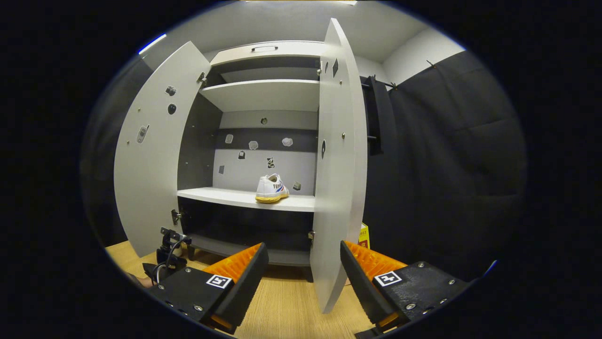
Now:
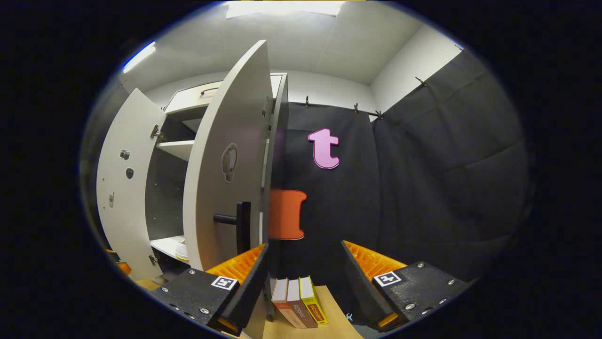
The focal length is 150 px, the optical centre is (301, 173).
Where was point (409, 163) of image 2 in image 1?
[422, 124]
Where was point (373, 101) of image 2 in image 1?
[385, 76]
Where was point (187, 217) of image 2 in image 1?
[352, 74]
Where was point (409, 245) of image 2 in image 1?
[427, 194]
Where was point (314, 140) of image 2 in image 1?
hidden
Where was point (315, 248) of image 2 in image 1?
hidden
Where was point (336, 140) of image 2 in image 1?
hidden
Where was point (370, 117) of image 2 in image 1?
[387, 87]
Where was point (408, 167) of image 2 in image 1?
[421, 128]
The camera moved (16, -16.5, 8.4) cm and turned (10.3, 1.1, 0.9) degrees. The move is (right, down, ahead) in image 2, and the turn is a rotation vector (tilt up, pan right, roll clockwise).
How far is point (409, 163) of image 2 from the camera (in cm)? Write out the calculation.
Match in image 1: (422, 124)
Lens distortion: too large to triangulate
Estimated depth: about 61.6 cm
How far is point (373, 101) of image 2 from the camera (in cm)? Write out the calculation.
Match in image 1: (385, 76)
Lens distortion: too large to triangulate
Estimated depth: about 145.8 cm
